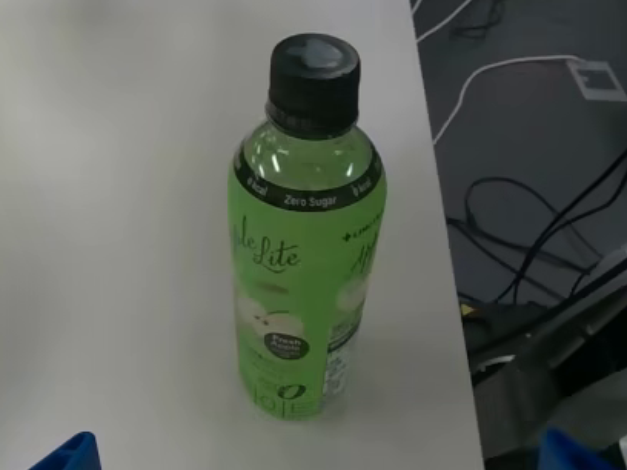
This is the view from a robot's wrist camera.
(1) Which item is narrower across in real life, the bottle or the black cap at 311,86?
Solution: The black cap.
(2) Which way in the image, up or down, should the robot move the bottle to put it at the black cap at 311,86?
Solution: Up.
